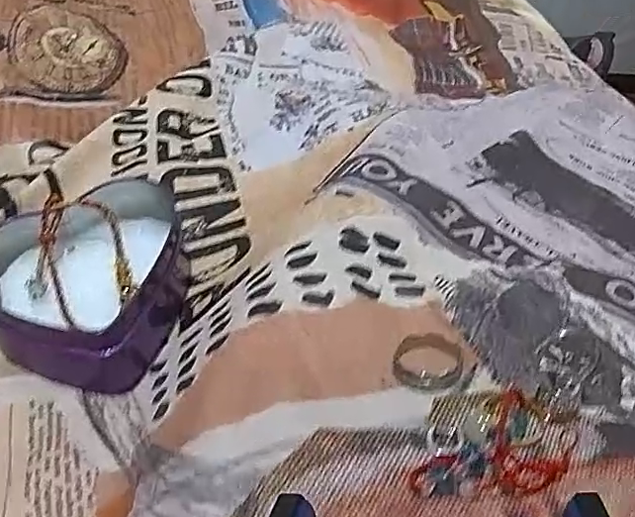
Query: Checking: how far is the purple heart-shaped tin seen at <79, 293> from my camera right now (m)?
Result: 0.243 metres
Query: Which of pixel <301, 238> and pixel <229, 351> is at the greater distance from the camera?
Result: pixel <301, 238>
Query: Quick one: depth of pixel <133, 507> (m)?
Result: 0.163 metres
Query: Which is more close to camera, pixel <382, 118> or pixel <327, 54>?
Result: pixel <382, 118>
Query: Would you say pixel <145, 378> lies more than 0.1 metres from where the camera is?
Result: yes
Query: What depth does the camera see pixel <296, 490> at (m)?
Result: 0.146 metres
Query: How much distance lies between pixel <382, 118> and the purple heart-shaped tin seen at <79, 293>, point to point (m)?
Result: 0.184 metres
